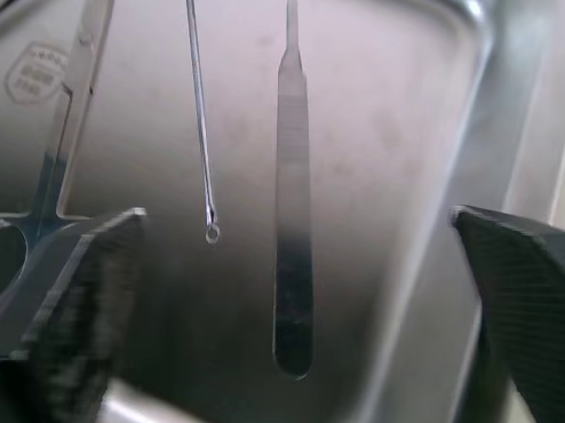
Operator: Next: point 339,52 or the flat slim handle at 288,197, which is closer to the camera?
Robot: flat slim handle at 288,197
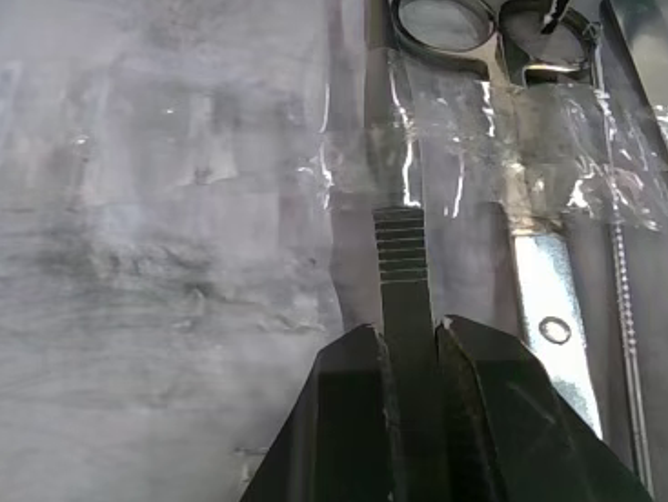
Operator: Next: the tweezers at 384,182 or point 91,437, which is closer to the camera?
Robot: point 91,437
